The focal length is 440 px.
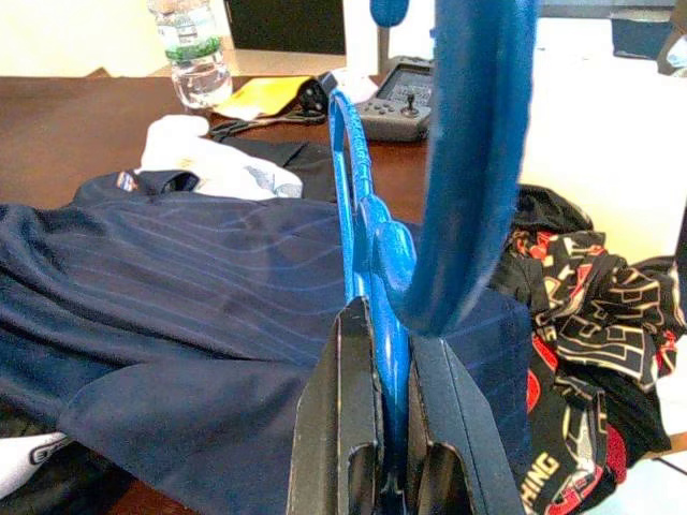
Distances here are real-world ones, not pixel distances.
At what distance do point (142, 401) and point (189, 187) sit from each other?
199mm

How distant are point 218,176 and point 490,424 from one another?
0.33m

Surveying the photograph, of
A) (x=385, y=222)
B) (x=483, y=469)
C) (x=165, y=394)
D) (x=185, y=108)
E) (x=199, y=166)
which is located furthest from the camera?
(x=185, y=108)

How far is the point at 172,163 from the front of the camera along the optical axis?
14.69 inches

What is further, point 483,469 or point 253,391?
point 253,391

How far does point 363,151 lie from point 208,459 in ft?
0.50

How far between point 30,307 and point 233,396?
0.12 meters

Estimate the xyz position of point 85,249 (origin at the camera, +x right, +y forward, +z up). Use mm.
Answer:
(-154, 259, 1)

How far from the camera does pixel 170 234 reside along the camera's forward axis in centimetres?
28.1

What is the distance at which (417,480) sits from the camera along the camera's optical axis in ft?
0.23

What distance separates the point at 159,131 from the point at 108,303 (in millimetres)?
236

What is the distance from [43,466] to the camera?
199 millimetres

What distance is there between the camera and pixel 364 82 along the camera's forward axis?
0.65 meters

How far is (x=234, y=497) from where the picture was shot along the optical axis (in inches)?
7.62

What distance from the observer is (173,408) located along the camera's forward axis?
0.20 metres

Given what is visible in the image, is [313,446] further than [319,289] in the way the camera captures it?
No

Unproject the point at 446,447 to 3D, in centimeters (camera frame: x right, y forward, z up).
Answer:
(1.5, 6.3, -2.9)

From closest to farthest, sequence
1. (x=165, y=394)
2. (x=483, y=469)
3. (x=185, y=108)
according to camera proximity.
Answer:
(x=483, y=469) < (x=165, y=394) < (x=185, y=108)

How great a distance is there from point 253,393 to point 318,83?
0.48 metres

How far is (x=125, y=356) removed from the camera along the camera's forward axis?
0.708ft

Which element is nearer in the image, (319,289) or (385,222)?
(385,222)

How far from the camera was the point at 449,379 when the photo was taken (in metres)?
0.07

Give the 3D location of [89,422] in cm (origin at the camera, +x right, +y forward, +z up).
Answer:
(-11.1, 18.9, -7.5)
